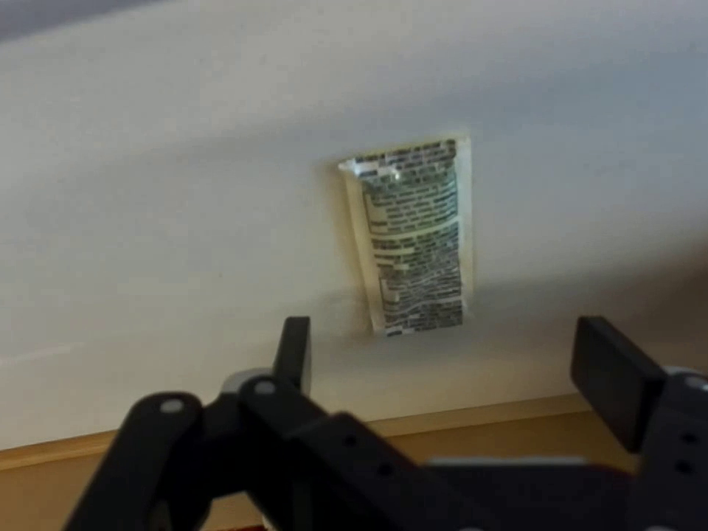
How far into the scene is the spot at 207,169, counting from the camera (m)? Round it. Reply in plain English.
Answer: The distance between the lens and the spot at 207,169 is 0.15 m.
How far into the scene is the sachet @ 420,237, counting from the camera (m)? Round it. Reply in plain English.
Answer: The distance between the lens and the sachet @ 420,237 is 0.17 m.
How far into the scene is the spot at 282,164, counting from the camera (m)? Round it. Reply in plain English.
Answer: The distance between the lens and the spot at 282,164 is 0.15 m.
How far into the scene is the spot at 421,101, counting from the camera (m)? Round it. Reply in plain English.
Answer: The distance between the lens and the spot at 421,101 is 0.14 m.
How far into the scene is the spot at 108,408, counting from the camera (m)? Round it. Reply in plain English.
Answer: The distance between the lens and the spot at 108,408 is 0.23 m.
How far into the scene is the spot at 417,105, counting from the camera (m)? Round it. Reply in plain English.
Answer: The distance between the lens and the spot at 417,105 is 0.14 m.
